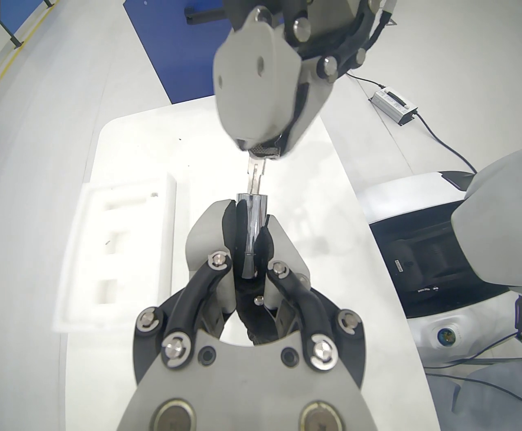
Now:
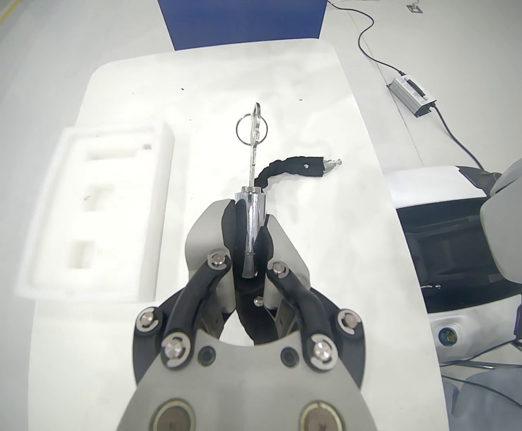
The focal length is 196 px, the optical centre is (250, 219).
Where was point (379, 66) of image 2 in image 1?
[360, 82]
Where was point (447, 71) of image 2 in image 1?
[426, 77]
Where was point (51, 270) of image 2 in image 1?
[81, 307]
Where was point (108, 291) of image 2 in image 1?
[131, 321]
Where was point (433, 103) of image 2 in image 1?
[415, 111]
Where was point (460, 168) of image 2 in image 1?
[443, 173]
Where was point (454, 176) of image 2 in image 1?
[437, 181]
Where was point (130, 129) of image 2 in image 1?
[139, 180]
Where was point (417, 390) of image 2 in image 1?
[404, 389]
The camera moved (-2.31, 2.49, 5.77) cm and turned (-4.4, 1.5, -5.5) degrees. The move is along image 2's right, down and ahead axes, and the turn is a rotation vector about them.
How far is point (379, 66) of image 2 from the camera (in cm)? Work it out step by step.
Same point in image 1: (360, 82)
Lens distortion: too large to triangulate
Depth by eye ≈ 126.4 cm
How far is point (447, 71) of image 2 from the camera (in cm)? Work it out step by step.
Same point in image 1: (426, 77)
Lens distortion: too large to triangulate
Depth by eye ≈ 125.6 cm
